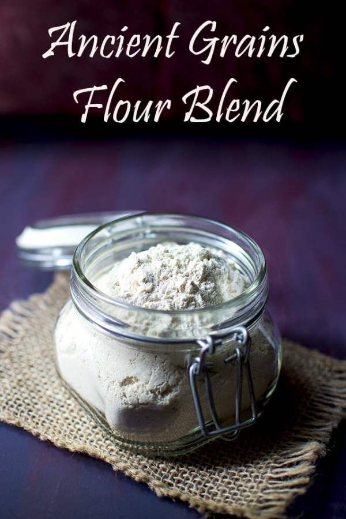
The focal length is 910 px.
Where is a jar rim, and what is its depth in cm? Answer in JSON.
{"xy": [200, 311], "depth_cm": 41.3}
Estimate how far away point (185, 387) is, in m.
0.422
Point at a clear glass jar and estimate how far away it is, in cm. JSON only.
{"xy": [167, 346], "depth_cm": 41.6}
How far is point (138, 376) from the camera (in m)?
0.423
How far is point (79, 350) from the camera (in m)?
0.449
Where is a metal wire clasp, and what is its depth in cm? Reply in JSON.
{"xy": [240, 371], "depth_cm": 42.0}
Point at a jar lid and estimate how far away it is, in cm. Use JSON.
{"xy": [59, 239], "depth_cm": 58.5}
